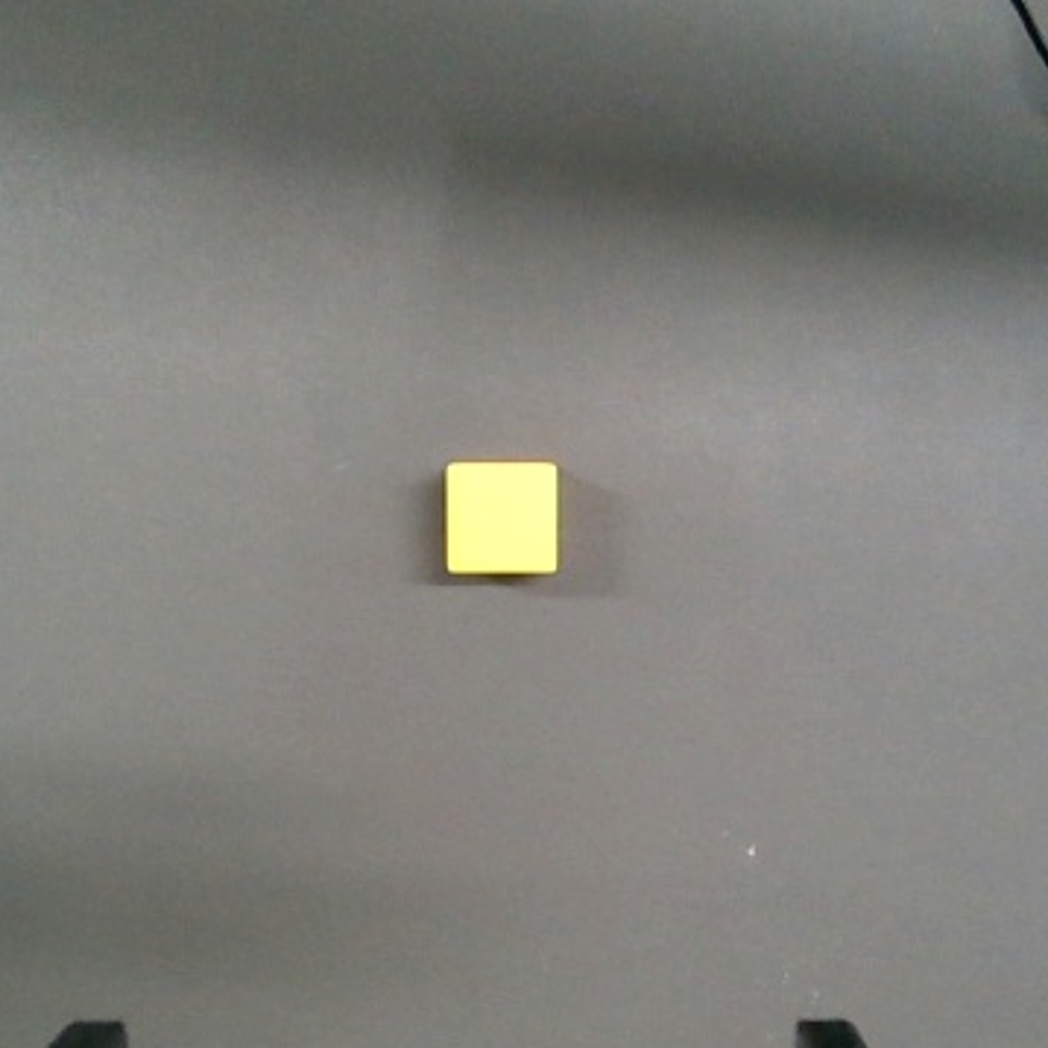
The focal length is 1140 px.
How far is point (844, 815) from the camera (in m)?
0.59
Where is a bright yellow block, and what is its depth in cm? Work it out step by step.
Location: (502, 502)
Endpoints: (502, 463), (502, 575)
Span in pixels = 575 − 463 = 112 px
True span ≈ 5.1 cm
Distance = focal length × true span ÷ span in pixels = 1140 × 5.1 ÷ 112 = 51.9 cm
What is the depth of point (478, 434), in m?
0.56
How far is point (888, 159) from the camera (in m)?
0.54
